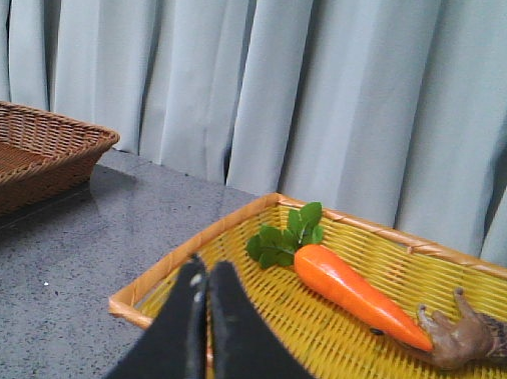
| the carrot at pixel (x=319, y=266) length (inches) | 5.5 |
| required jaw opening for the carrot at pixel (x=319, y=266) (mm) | 30 |
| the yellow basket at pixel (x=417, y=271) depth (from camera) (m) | 0.474 |
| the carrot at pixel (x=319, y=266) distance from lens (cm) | 46.1 |
